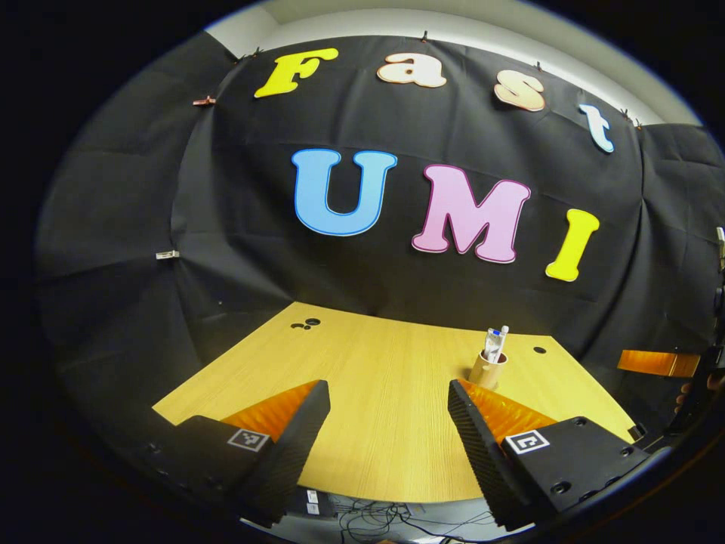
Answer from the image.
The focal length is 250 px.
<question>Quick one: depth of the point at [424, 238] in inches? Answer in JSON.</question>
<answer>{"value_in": 27.7}</answer>
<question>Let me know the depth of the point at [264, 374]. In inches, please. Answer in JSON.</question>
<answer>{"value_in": 18.0}</answer>
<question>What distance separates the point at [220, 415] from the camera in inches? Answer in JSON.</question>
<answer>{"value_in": 11.9}</answer>
